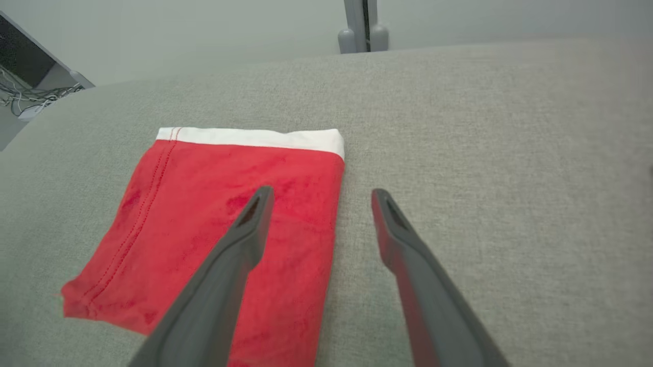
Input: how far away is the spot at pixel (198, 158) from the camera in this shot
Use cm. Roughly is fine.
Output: 19 cm.
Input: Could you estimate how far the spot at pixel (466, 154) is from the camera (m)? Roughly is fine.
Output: 0.19 m.
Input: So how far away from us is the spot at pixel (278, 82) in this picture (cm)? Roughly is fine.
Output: 31 cm.
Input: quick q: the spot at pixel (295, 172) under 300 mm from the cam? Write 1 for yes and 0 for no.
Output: 1
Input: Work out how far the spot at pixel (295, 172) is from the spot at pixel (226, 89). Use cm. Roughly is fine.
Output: 21 cm.
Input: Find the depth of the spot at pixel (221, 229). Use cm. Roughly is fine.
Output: 16 cm.
